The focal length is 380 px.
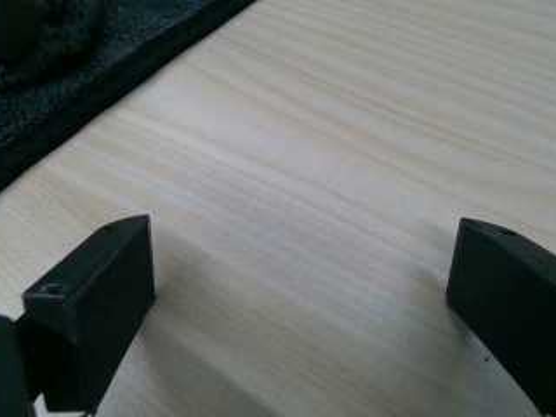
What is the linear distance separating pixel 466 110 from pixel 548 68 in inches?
1.71

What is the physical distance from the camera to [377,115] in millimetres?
135

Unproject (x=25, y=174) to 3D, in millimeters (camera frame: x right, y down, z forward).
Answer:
(-82, -11, 119)

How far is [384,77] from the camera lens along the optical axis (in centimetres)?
14.5

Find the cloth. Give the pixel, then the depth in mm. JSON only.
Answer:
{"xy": [0, 96], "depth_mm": 131}

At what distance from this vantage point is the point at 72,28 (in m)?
0.137

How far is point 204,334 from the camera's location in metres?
0.097

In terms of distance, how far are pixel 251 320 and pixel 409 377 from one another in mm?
41

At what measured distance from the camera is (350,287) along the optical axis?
0.104 m

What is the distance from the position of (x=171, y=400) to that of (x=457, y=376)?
0.070 metres

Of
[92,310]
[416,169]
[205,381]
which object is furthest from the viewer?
[416,169]

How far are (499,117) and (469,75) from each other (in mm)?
22

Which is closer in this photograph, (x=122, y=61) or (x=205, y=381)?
(x=205, y=381)

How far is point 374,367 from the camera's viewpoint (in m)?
0.094

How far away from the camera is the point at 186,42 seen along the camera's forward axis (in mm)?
150

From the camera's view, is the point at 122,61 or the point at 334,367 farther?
the point at 122,61

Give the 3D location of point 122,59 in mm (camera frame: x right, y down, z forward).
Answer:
(-59, -57, 141)

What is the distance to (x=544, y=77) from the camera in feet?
0.482
